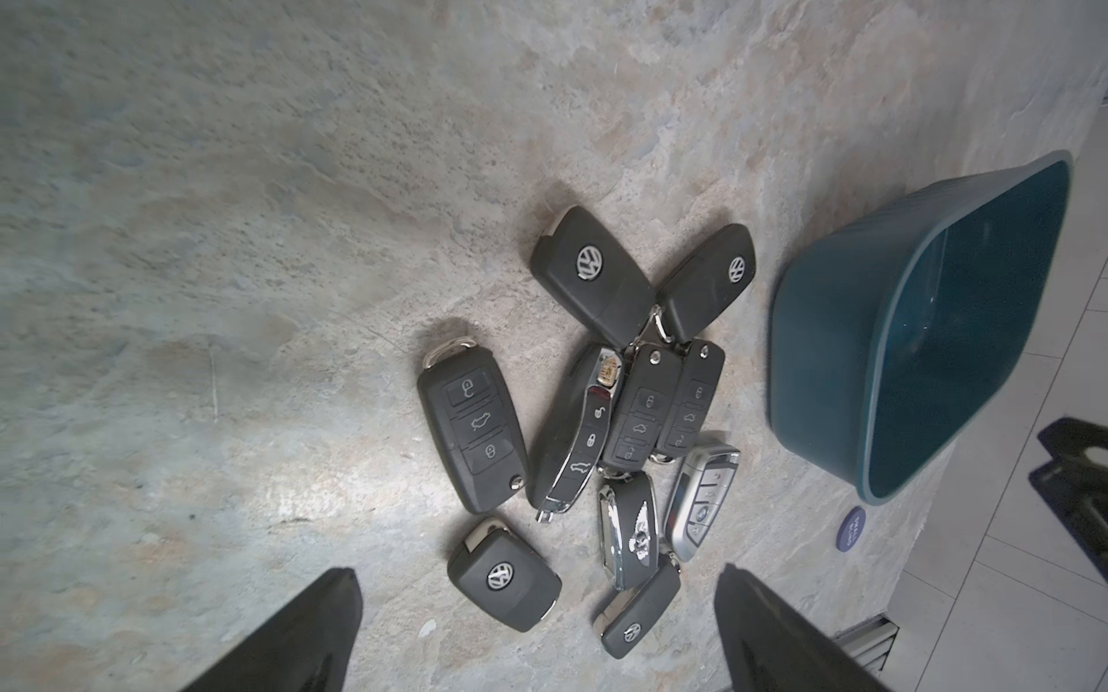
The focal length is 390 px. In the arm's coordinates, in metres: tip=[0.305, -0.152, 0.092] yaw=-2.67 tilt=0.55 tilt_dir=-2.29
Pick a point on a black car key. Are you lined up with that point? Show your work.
Black car key: pixel (463, 390)
Going straight down, the gripper lands at: (455, 461)
Error right in the image ≈ 0.004 m
Error up in the image ≈ 0.026 m
Image right, in the arm's axes = (cos(yaw), sin(yaw)) = (cos(-2.67), sin(-2.67)) = (-0.891, -0.454)
Image up, in the arm's axes = (-sin(yaw), cos(yaw)) = (0.454, -0.891)
Move = error right × image right + error up × image up = 0.004 × (-0.891, -0.454) + 0.026 × (0.454, -0.891) = (0.008, -0.025) m
Target = tip + move = (0.305, -0.152) + (0.008, -0.025) = (0.313, -0.177) m
Distance to move = √(0.008² + (-0.025)²) = 0.026 m
Lined up (within 0.02 m)? 0.026 ≥ 0.02, so no
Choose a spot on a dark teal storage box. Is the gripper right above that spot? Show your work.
Dark teal storage box: pixel (940, 342)
Going straight down, the gripper lands at: (455, 461)
Error right in the image ≈ 0.436 m
Error up in the image ≈ -0.001 m
Image right, in the arm's axes = (cos(yaw), sin(yaw)) = (cos(-2.67), sin(-2.67)) = (-0.891, -0.454)
Image up, in the arm's axes = (-sin(yaw), cos(yaw)) = (0.454, -0.891)
Move = error right × image right + error up × image up = 0.436 × (-0.891, -0.454) + (-0.001) × (0.454, -0.891) = (-0.389, -0.197) m
Target = tip + move = (0.305, -0.152) + (-0.389, -0.197) = (-0.084, -0.349) m
Distance to move = √((-0.389)² + (-0.197)²) = 0.436 m
Lined up (within 0.02 m)? 0.436 ≥ 0.02, so no
